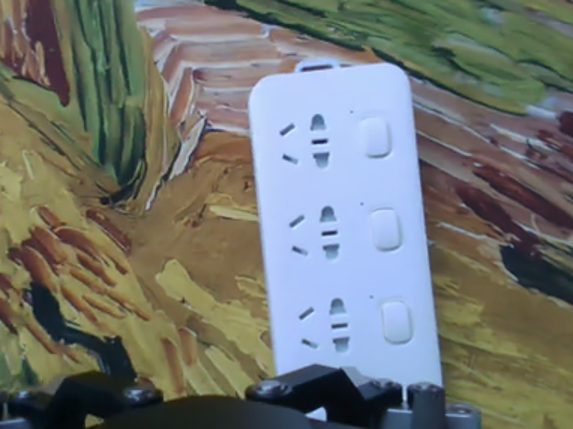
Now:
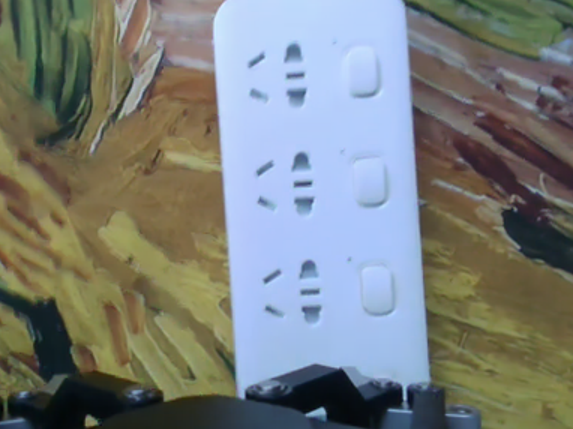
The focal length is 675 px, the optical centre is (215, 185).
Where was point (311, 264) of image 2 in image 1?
[339, 302]
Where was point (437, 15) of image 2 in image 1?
[437, 82]
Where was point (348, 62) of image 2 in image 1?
[364, 129]
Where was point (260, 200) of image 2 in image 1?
[294, 248]
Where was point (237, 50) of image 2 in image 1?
[271, 122]
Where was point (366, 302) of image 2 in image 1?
[387, 332]
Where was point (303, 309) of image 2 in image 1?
[334, 341]
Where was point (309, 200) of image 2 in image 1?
[335, 246]
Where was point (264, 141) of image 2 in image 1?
[296, 198]
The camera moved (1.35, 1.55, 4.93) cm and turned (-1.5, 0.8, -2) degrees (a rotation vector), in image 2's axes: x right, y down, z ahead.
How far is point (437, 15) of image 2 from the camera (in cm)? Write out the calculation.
Same point in image 1: (437, 82)
Lens distortion: small
Corrected for the turn = (437, 82) rotated by (1.5, -0.8, 2) degrees = (431, 72)
Parallax in y = 72 - 15 = 57 px
Pixels from centre = 72 - 185 = -113 px
Depth = (focal length * move down - pixels from centre * move ahead) / parallax = (675 * 1.55 - (-113) * 4.93) / 57 = (1046.25 - (-557.09)) / 57 = 1603.34 / 57 = 28.1 cm
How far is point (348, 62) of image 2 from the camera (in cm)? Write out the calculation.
Same point in image 1: (364, 129)
Lens distortion: small
Corrected for the turn = (364, 129) rotated by (1.5, -0.8, 2) degrees = (357, 116)
Parallax in y = 116 - 62 = 54 px
Pixels from centre = 116 - 185 = -69 px
Depth = (focal length * move down - pixels from centre * move ahead) / parallax = (675 * 1.55 - (-69) * 4.93) / 54 = (1046.25 - (-340.17)) / 54 = 1386.42 / 54 = 25.7 cm
